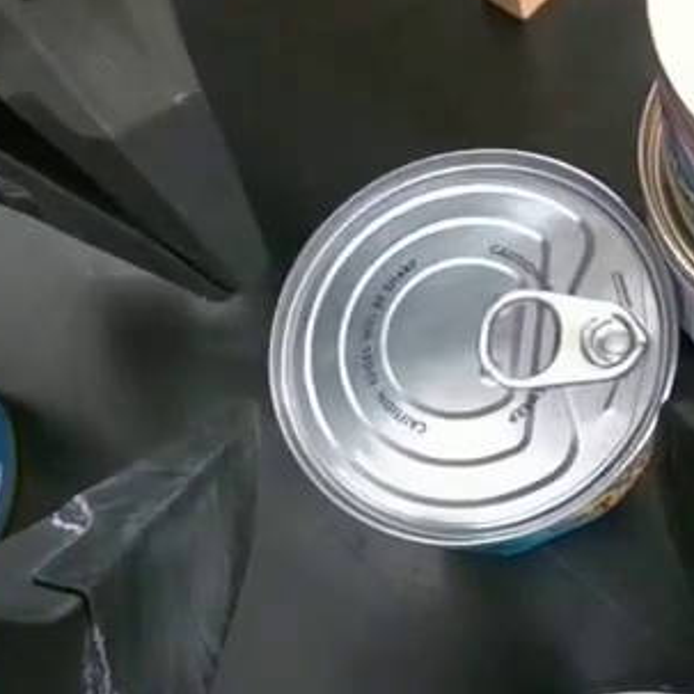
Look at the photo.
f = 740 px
Question: From this vantage point, how far off is the round silver-lidded tin at (523, 271)?
(A) 5.7 inches
(B) 9.1 inches
(C) 22.9 inches
(D) 14.4 inches
Answer: (A) 5.7 inches

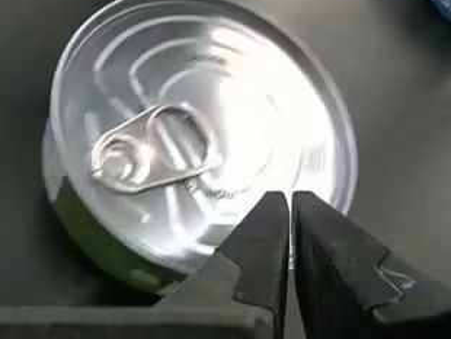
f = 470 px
Question: From this vantage point, how far off is the silver pull-tab lid at (134, 168)?
(A) 8.0 inches
(B) 4.2 inches
(C) 2.3 inches
Answer: (B) 4.2 inches

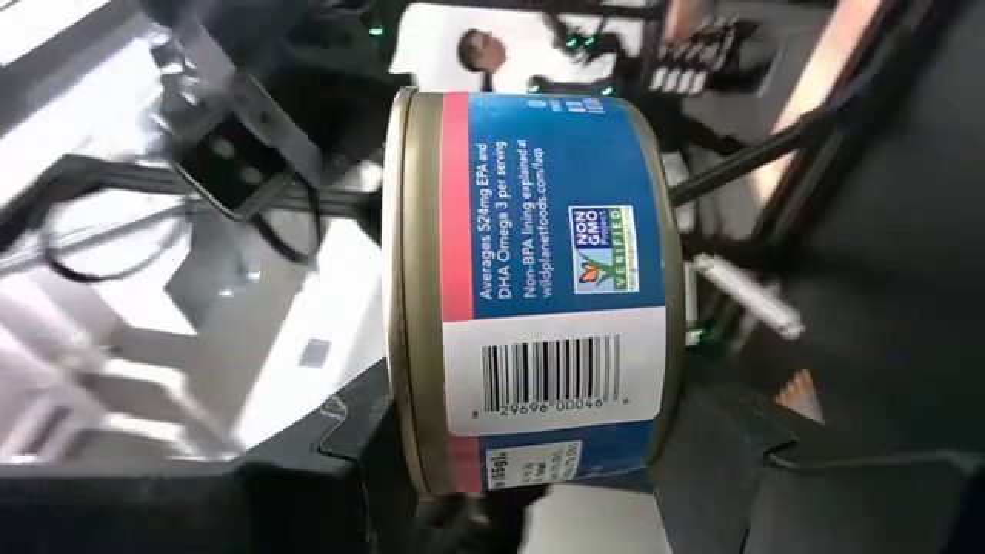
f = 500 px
Question: From this vantage point, how far off is the blue-labelled can?
(A) 3.0 inches
(B) 1.5 inches
Answer: (A) 3.0 inches

